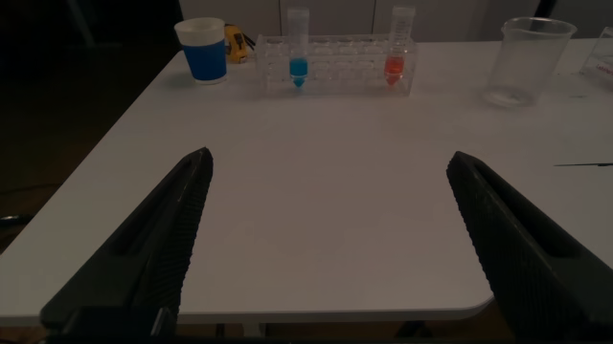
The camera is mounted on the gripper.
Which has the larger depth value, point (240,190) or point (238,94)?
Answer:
point (238,94)
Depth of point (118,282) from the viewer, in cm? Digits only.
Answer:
6.6
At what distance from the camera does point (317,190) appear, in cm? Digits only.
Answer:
32.5
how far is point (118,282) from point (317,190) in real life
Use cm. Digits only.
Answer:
26.5
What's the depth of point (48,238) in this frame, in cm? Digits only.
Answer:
28.5
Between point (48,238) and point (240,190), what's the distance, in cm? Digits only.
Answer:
18.2
